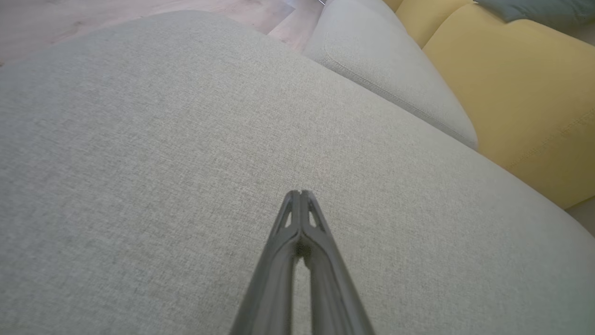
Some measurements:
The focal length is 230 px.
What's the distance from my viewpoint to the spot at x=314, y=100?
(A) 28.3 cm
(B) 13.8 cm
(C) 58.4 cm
(A)
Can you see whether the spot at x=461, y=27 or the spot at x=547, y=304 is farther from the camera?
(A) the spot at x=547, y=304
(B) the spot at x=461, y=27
(B)
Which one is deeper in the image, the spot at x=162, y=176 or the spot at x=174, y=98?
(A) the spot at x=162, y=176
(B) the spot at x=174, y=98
(B)
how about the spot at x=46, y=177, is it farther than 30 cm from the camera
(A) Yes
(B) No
(B)
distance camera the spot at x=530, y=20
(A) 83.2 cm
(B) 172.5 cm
(A)
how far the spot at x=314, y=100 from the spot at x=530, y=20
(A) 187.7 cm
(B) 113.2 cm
(B)
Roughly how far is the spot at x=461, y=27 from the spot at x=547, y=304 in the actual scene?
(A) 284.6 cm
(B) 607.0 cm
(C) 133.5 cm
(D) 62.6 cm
(C)
